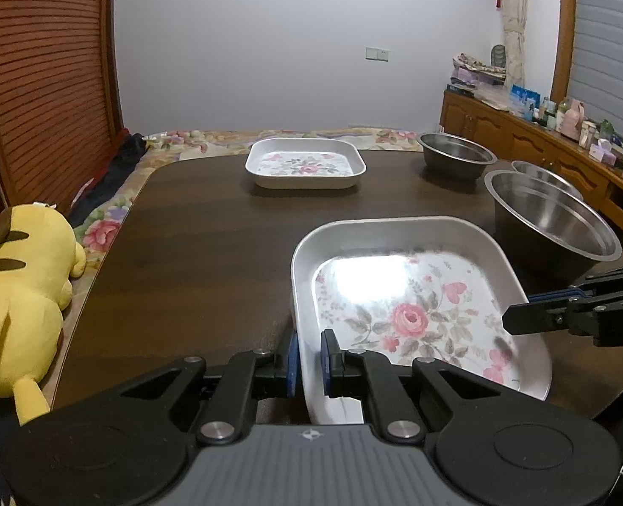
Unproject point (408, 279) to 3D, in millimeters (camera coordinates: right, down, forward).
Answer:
(62, 17, 197)

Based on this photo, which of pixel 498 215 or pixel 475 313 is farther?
pixel 498 215

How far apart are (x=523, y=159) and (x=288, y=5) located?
1.641 metres

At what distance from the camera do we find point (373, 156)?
1.501 ft

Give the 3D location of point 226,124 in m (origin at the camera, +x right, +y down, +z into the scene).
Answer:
(-0.561, -0.853, 1.921)

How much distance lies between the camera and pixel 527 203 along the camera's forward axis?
0.314 metres

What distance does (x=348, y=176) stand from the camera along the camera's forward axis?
1.147 feet

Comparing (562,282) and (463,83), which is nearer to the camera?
(562,282)

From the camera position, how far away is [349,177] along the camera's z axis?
35.0 cm

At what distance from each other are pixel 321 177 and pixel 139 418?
318 millimetres

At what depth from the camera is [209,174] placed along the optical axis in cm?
39.1

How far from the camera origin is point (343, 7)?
1.569 m

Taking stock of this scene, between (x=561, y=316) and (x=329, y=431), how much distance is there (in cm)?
16.2

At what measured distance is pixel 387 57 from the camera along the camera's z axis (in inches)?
71.50

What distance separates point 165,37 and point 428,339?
2.154 m

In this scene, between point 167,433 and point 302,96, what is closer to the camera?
point 167,433

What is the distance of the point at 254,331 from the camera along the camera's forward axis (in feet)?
0.641

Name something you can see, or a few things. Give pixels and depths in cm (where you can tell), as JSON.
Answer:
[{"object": "wooden sideboard", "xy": [522, 136], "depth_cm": 133.8}, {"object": "floral cover", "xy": [106, 229], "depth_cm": 64.4}, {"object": "curtained window", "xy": [513, 34]}, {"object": "yellow plush toy", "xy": [17, 310]}, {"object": "dark wooden worktop", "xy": [208, 242], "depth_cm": 27.1}]
